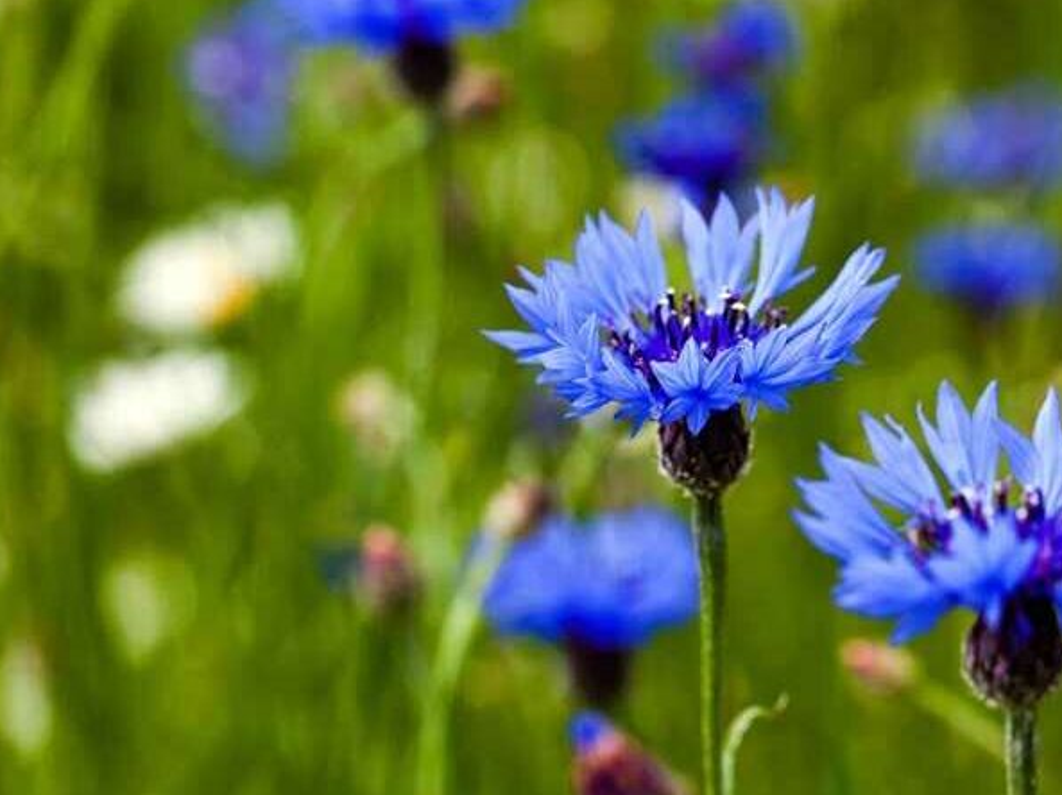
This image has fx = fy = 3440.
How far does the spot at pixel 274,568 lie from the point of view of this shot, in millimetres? 587
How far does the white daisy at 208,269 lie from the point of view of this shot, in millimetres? 751
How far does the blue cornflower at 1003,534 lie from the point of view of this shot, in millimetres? 349
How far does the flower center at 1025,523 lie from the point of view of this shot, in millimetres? 365
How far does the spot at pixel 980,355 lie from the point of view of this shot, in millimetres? 722
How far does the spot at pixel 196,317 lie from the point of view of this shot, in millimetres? 747
